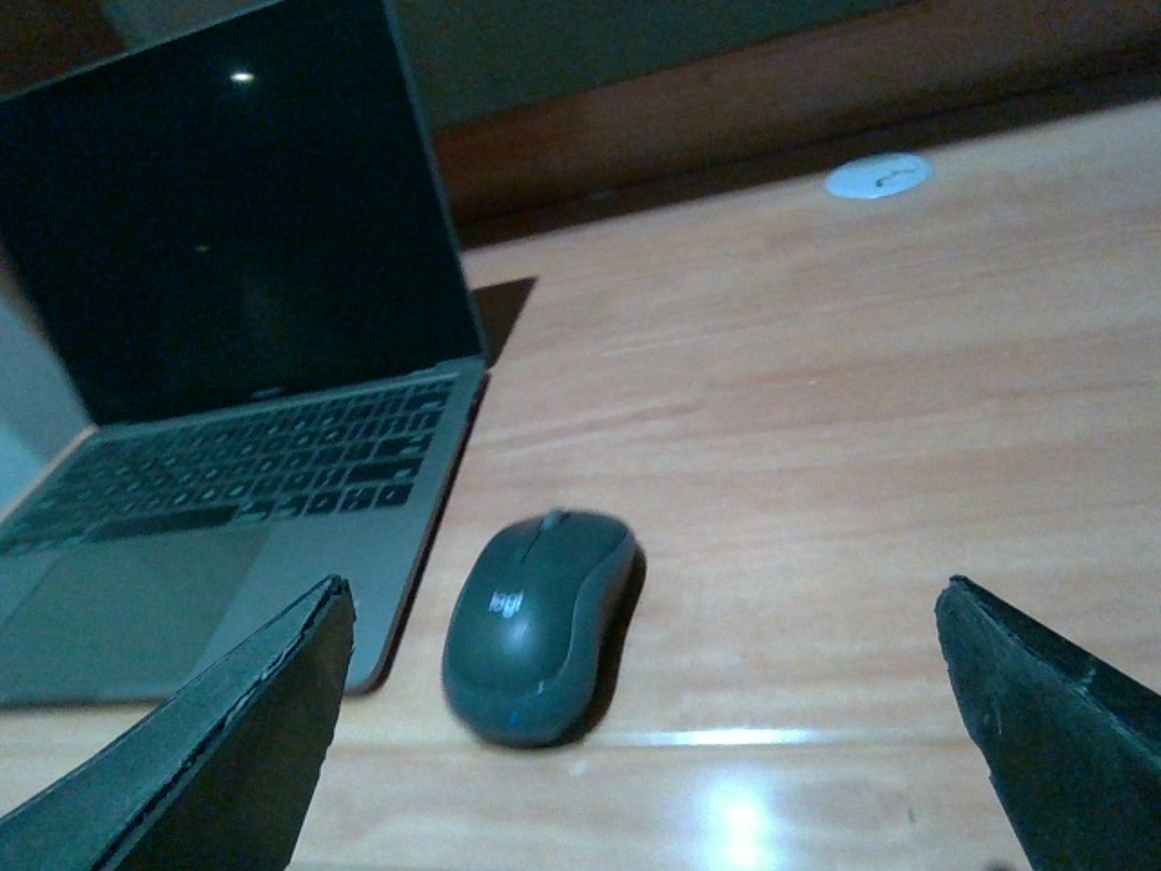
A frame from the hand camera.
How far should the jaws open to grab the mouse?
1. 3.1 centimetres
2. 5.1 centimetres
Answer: 2.
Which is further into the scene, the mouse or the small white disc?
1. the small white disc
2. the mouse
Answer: 1.
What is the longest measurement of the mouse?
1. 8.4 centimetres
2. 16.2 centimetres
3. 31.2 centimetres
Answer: 1.
